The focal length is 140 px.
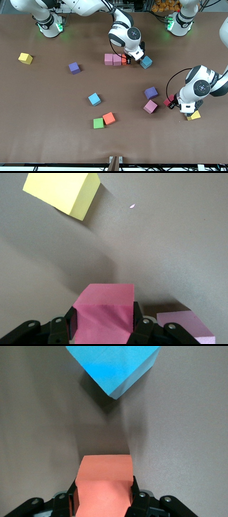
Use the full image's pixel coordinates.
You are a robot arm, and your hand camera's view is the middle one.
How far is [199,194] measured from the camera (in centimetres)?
20.2

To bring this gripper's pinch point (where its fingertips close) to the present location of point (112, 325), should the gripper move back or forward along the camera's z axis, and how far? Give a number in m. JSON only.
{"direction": "back", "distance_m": 0.038}

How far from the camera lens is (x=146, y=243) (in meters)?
0.220

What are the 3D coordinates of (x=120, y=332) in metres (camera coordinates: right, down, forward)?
(0.005, 0.067, 0.126)

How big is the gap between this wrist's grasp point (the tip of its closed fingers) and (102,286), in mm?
31

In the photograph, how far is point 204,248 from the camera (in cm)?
21.6

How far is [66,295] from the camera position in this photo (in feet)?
0.799

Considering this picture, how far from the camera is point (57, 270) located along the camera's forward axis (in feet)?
0.773

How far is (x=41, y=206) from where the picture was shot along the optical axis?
217mm

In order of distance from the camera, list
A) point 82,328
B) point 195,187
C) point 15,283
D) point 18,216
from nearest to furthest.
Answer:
point 82,328, point 195,187, point 18,216, point 15,283

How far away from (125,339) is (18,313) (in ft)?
0.760

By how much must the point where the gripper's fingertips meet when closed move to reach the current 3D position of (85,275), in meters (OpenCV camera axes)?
(-0.039, -0.035, 0.070)

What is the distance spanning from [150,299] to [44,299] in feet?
0.620

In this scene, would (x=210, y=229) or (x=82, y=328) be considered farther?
(x=210, y=229)

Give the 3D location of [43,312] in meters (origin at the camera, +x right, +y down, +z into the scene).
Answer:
(-0.132, 0.097, 0.252)

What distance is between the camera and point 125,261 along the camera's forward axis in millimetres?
227

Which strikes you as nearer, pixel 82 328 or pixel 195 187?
pixel 82 328

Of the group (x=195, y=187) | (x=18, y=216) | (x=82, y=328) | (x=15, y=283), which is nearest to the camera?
(x=82, y=328)

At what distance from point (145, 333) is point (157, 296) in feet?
0.488

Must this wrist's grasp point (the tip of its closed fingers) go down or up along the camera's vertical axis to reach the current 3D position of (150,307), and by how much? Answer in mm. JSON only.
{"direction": "down", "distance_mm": 21}

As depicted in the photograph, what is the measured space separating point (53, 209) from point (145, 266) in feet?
0.572

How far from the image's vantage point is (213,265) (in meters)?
0.221

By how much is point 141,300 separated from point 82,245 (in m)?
0.136

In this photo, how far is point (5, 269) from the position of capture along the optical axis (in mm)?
240

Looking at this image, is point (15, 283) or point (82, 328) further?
point (15, 283)

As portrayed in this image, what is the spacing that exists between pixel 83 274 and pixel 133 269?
0.084 metres

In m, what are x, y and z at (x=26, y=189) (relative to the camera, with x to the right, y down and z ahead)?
(-0.102, -0.081, 0.157)
